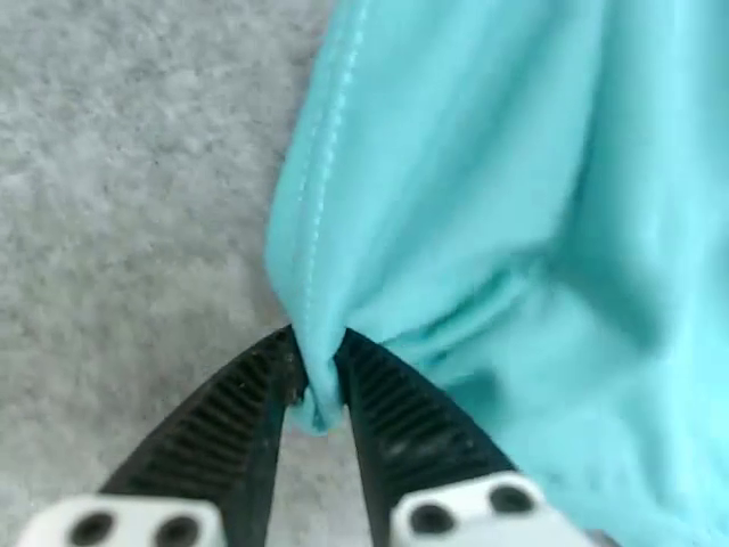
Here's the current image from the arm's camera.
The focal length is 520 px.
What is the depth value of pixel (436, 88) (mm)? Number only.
111
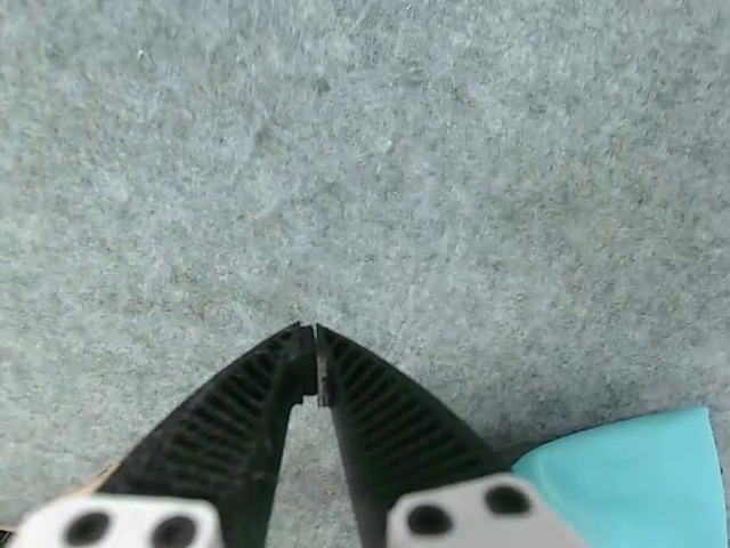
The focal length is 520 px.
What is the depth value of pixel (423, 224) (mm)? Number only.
244
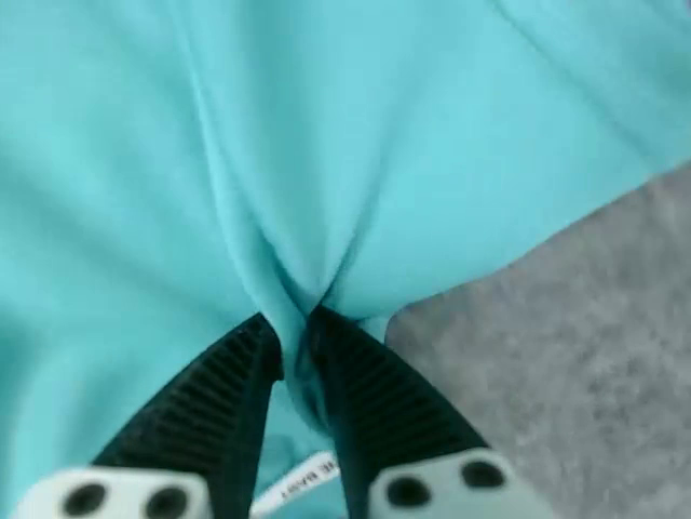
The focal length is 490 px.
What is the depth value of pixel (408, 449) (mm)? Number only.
85
